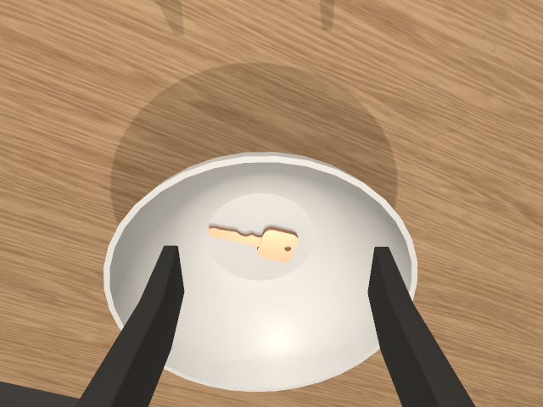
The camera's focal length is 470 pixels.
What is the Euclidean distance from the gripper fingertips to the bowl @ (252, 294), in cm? 16 cm
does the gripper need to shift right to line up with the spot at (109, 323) no
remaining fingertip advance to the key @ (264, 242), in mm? 109 mm
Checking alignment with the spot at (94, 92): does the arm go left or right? left
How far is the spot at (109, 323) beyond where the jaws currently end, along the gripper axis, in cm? 11 cm
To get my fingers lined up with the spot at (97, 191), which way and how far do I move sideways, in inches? left 4 in
